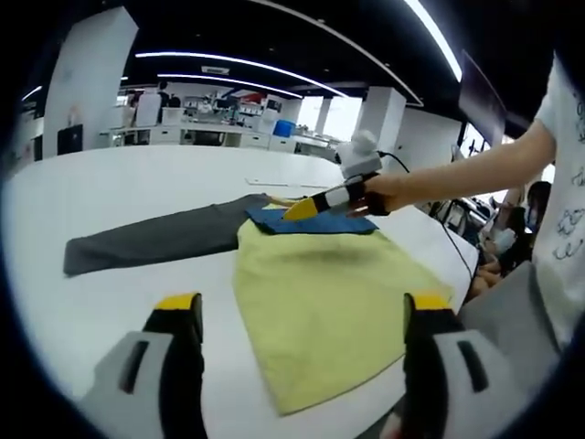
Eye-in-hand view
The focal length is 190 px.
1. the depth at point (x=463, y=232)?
156.2 cm.
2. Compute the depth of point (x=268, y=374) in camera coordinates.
12.8 cm.
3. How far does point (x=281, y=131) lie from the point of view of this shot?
270.3 cm.
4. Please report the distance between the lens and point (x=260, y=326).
17.6 cm.
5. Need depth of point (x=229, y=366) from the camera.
12.5 cm.
